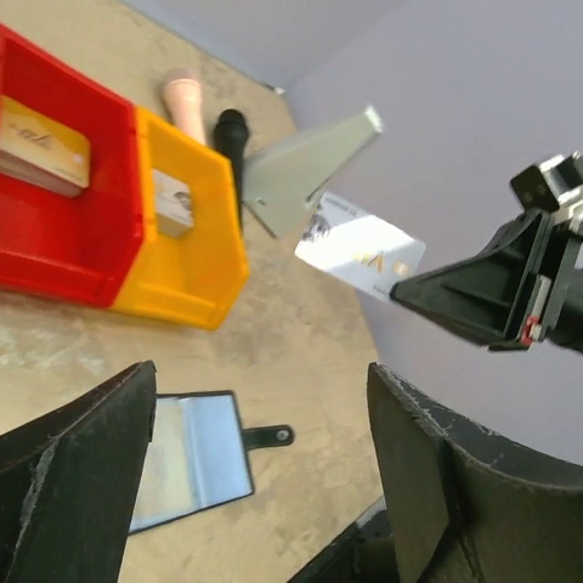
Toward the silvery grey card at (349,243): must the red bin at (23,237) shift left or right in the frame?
right
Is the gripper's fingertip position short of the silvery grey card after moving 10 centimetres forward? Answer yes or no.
yes
